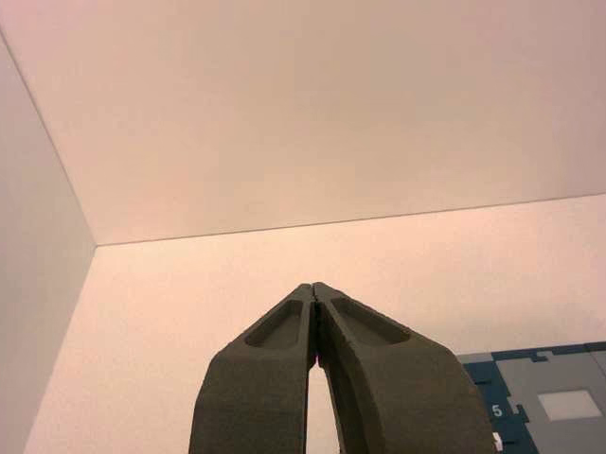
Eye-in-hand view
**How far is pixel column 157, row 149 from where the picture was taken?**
About 58.3 cm.

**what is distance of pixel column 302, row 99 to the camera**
About 56.6 cm.

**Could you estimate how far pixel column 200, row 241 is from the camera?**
About 68.3 cm.

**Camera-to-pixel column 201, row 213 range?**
About 66.3 cm.

